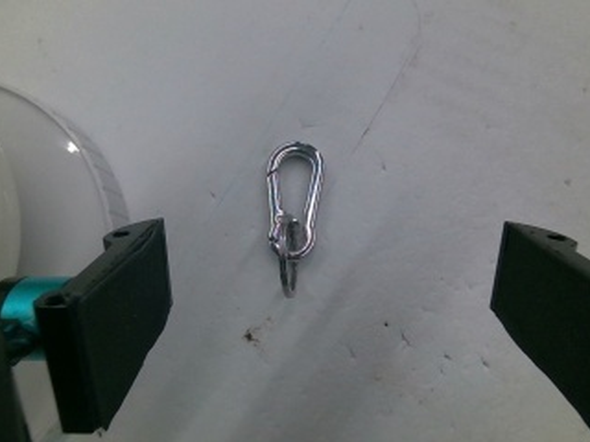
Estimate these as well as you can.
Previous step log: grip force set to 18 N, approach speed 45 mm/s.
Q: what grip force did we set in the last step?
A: 18 N
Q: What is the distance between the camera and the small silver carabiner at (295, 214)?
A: From the lens, the small silver carabiner at (295, 214) is about 16.0 centimeters away.
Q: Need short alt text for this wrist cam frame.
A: Metal clip between open gripper jaws
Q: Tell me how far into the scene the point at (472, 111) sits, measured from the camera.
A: The point at (472, 111) sits 16.8 centimeters from the camera.
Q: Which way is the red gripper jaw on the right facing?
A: That jaw is black, not red; it faces left.
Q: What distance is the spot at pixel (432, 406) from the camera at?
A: The spot at pixel (432, 406) sits 14.4 centimeters from the camera.
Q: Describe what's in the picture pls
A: A shiny silver carabiner with a small ring attached lies on a scuffed white surface between two black gripper jaws, with part of a clear round-edged object at the left.
